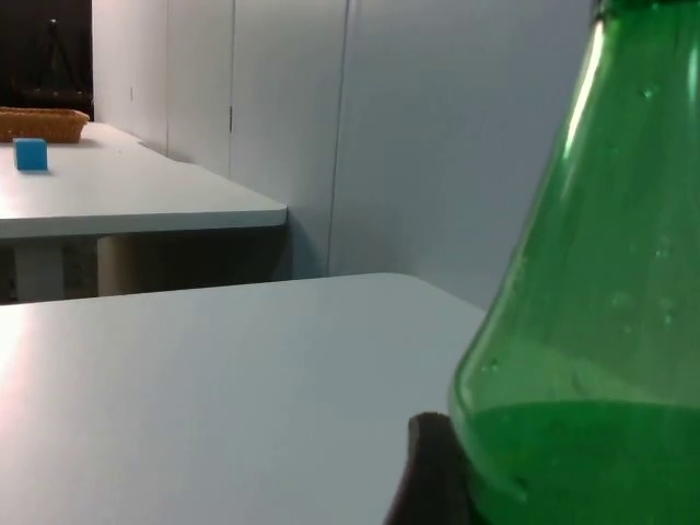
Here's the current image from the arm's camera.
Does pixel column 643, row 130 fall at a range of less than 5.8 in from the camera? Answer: Yes
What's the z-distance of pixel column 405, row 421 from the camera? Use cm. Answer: 43.4 cm or so.
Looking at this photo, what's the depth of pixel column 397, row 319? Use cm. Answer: 62.3 cm from the camera.
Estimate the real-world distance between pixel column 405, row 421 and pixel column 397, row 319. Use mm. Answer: Best guess: 197 mm.
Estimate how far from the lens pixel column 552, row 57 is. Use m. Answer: Looks like 0.567 m.
